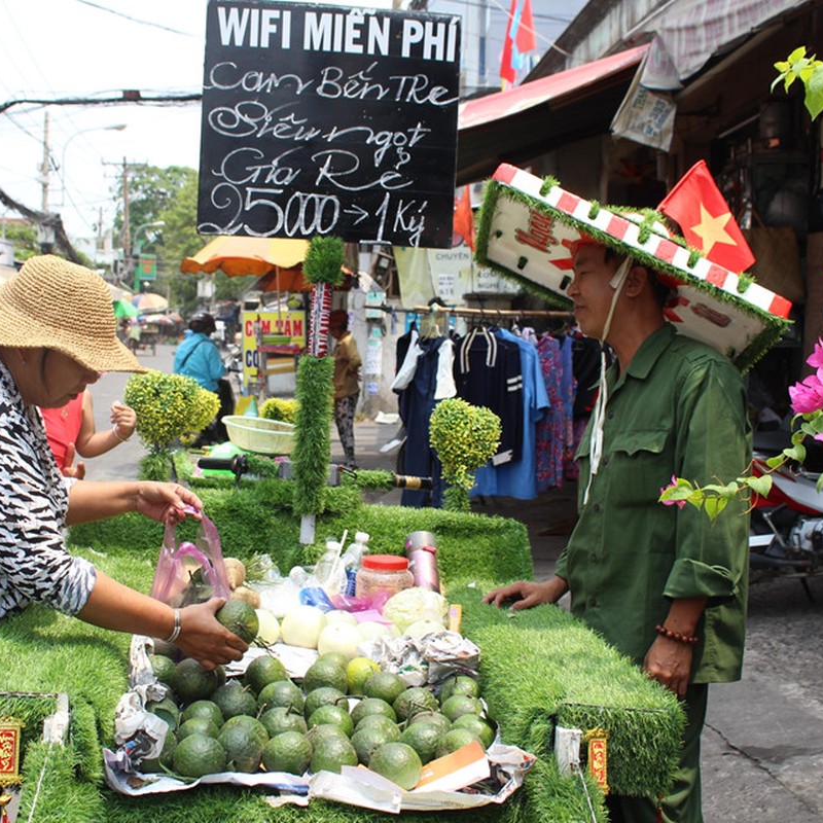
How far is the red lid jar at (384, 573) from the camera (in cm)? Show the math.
Opposite edges: (355, 579), (413, 579)
Physical size ≈ 21.1 cm
Size in pixels = 413 - 355 = 58 px
Focal length ≈ 1000 px
Distance = focal length * physical size / size in pixels = 1000 * 21.1 / 58 = 363.8 cm
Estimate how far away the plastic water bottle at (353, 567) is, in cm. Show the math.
Opposite edges: (363, 532), (345, 593)
Physical size ≈ 24.2 cm
Size in pixels = sqrt((363 - 345)^2 + (593 - 532)^2) = 64 px
Distance = focal length * physical size / size in pixels = 1000 * 24.2 / 64 = 378.1 cm
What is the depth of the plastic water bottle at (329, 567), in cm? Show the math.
Opposite edges: (328, 540), (330, 594)
Physical size ≈ 20.3 cm
Size in pixels = sqrt((330 - 328)^2 + (594 - 540)^2) = 54 px
Distance = focal length * physical size / size in pixels = 1000 * 20.3 / 54 = 375.9 cm
